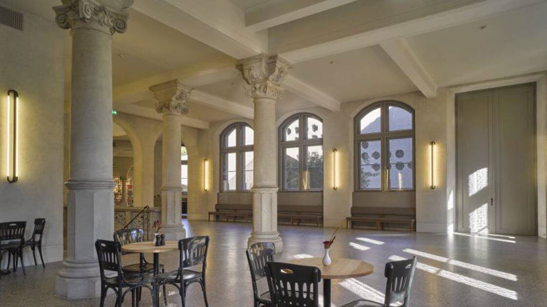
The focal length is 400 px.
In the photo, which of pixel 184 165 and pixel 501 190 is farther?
pixel 184 165

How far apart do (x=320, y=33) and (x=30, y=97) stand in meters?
5.18

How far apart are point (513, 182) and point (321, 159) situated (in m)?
6.23

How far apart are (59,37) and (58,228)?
3.44 meters

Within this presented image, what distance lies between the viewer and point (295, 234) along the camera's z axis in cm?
1179

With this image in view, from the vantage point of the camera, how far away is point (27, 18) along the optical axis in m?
6.73

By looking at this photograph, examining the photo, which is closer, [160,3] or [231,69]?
[160,3]

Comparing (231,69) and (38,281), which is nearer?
(38,281)

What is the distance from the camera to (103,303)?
4.11 m

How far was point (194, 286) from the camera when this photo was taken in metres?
5.32

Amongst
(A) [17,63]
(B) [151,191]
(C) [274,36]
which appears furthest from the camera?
(B) [151,191]

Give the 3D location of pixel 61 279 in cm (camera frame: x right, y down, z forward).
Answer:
(-257, 153, 482)

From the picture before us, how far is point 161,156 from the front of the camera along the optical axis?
81.6ft

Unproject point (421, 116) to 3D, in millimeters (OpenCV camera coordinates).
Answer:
(4659, -1171, 12539)

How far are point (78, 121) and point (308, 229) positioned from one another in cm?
949

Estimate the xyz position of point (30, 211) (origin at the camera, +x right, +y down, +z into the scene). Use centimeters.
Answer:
(-407, 97, 665)

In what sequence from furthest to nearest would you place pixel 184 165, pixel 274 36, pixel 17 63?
pixel 184 165 > pixel 274 36 > pixel 17 63

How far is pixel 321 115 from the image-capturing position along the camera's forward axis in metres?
14.6

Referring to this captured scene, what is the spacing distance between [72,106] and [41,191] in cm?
276

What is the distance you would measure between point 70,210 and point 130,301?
51.7 inches

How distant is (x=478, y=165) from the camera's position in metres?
11.9

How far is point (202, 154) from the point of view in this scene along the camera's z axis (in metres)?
18.2

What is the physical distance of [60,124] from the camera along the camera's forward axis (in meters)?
7.18
